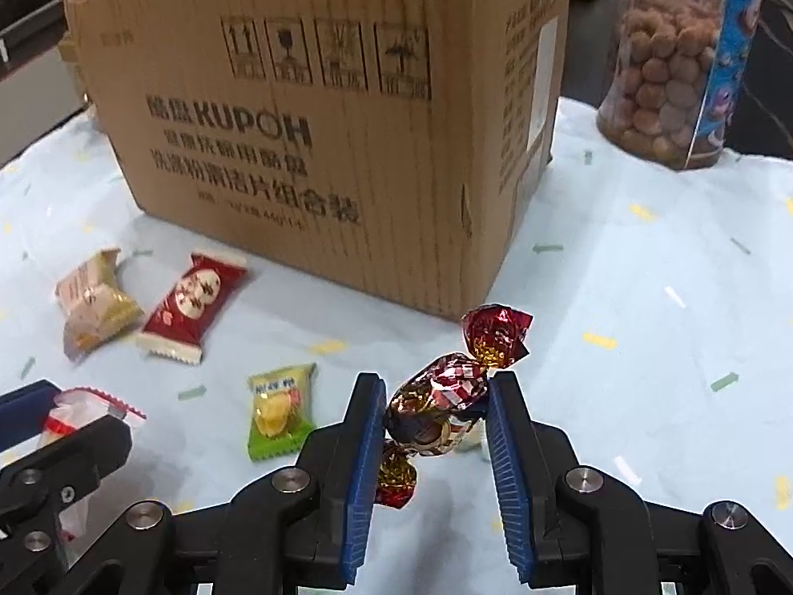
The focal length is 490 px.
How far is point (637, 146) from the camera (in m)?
0.302
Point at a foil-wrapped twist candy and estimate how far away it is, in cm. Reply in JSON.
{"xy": [438, 404], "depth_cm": 10.7}
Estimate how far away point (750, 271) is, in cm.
22.8
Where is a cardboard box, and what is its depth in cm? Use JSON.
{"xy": [336, 101], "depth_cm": 15.6}
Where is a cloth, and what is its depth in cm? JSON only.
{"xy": [718, 336], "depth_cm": 20.2}
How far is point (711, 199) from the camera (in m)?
0.271
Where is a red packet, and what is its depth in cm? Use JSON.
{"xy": [176, 325], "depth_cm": 20.4}
